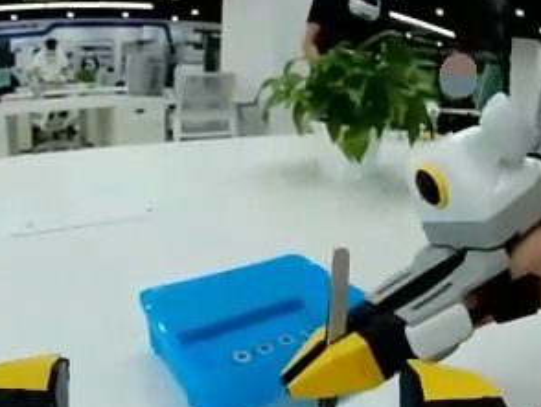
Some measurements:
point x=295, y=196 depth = 75 centimetres
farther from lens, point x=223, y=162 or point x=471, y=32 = point x=471, y=32
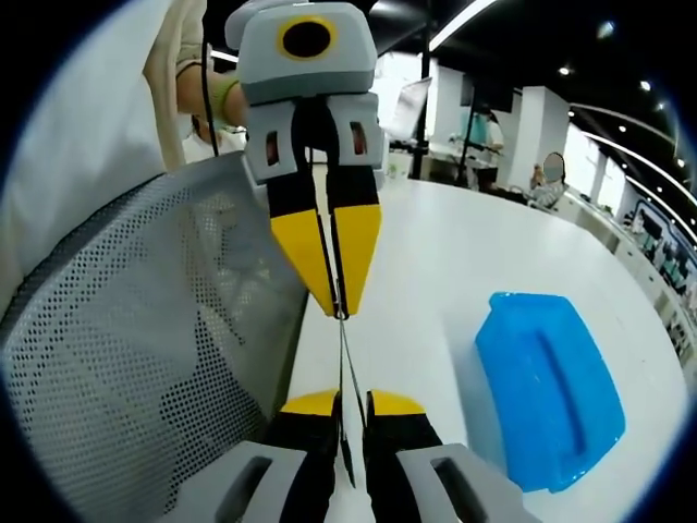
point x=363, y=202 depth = 10 centimetres
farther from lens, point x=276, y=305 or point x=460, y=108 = point x=460, y=108
